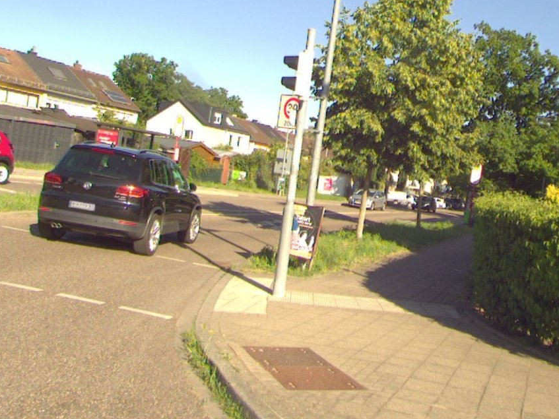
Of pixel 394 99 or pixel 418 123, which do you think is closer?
pixel 418 123

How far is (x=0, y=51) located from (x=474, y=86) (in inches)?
1952

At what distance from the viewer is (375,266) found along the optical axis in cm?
1322

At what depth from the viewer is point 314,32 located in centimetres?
858

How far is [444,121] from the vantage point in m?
15.6

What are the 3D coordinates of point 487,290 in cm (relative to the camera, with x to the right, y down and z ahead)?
(264, 99, 807)

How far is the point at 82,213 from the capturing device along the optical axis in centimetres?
1009

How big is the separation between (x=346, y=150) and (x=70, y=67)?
52.3 meters

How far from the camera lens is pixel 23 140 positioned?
28388mm

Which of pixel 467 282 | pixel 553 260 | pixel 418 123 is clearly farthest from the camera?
pixel 418 123

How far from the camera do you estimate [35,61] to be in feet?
194

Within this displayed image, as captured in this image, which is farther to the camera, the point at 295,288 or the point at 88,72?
the point at 88,72

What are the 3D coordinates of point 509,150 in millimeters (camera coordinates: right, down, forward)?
(16738, -4095, 45743)

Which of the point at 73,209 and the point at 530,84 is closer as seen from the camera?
the point at 73,209

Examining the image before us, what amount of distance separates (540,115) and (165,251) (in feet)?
149

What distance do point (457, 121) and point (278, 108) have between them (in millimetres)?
6694

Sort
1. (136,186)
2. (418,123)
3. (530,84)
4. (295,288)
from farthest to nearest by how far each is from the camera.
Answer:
(530,84)
(418,123)
(136,186)
(295,288)

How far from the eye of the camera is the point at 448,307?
29.9 ft

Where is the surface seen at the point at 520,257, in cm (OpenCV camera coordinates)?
(274, 52, 718)

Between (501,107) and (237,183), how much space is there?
21704 mm

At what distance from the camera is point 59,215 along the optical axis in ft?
32.9

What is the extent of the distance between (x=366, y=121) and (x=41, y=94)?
45.7 metres

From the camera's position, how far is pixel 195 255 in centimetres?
1203
